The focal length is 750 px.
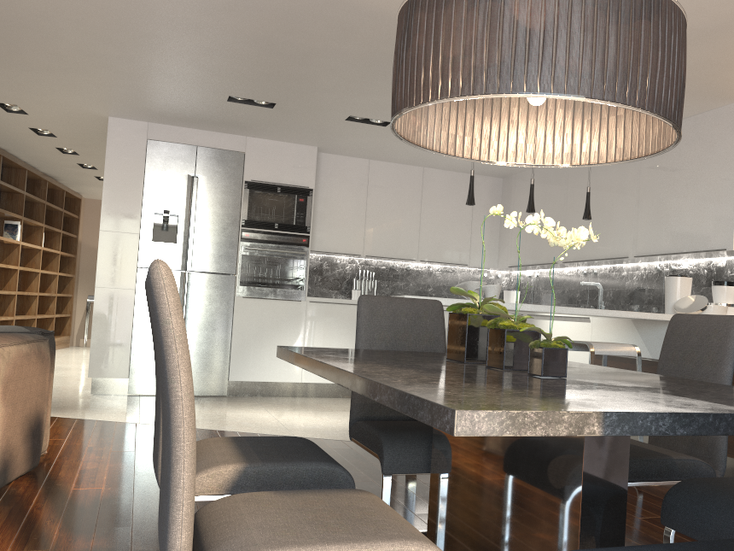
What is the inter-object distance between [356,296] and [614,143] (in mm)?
5956

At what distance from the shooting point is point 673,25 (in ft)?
5.89

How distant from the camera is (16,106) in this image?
7159 mm

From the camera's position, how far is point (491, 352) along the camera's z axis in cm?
210

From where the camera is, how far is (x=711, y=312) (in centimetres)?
491

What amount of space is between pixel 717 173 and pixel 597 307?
7.12 ft

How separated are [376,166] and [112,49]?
3.39 metres

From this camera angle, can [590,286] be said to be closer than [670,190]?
No

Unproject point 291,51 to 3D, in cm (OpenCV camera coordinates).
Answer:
(-47, -141, 485)

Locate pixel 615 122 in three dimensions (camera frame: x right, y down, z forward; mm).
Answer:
(636, -392, 1870)

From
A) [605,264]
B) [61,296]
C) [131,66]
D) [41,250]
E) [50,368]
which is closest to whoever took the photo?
[50,368]

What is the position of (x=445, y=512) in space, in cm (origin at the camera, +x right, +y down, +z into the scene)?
(24, 73, 228)

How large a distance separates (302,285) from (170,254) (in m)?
1.26

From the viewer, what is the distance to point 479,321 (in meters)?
2.24

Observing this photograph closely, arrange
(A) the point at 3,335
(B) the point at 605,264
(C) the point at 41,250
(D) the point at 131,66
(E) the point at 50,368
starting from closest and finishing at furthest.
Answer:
(A) the point at 3,335, (E) the point at 50,368, (D) the point at 131,66, (B) the point at 605,264, (C) the point at 41,250

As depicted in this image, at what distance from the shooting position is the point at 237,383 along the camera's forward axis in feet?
24.2

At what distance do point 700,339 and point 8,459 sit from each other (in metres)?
2.92

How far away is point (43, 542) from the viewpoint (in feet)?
9.28

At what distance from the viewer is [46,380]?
3909mm

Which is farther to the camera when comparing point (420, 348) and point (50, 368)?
point (50, 368)

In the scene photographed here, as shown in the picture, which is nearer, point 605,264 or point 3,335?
point 3,335

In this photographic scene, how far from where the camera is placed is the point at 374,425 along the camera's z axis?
2.70 metres

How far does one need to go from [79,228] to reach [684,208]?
10512mm
